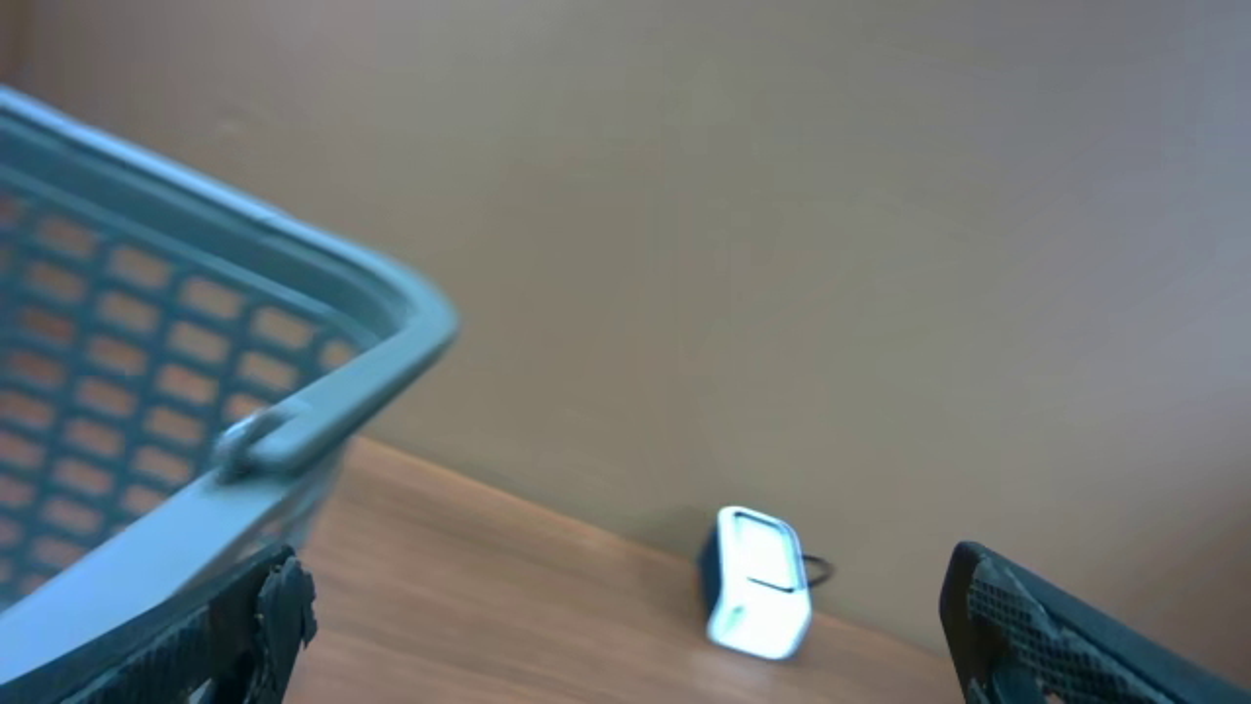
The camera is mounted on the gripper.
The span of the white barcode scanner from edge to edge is 10.5 cm.
